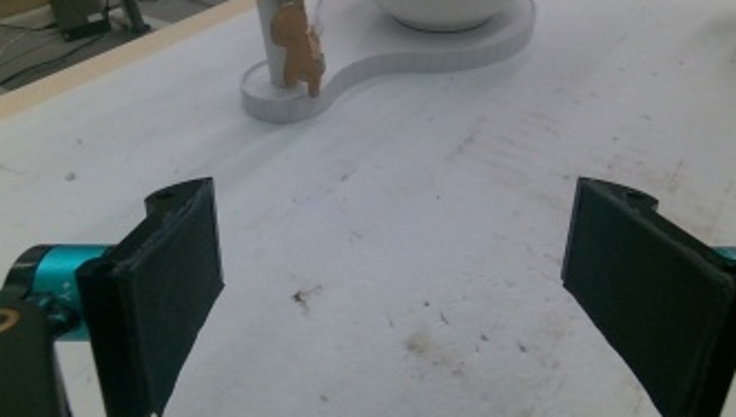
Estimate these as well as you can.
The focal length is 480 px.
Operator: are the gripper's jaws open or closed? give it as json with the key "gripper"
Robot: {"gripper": "open"}
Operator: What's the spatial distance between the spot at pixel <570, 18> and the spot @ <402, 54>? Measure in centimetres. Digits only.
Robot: 15.8
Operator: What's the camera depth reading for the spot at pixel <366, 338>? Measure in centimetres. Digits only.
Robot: 18.3
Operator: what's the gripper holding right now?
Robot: nothing, it's empty
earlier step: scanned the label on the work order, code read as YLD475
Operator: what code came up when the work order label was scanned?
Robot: the work order label's code was YLD475.
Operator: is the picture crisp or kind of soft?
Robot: it's a bit soft and grainy, with fairly dull lighting.
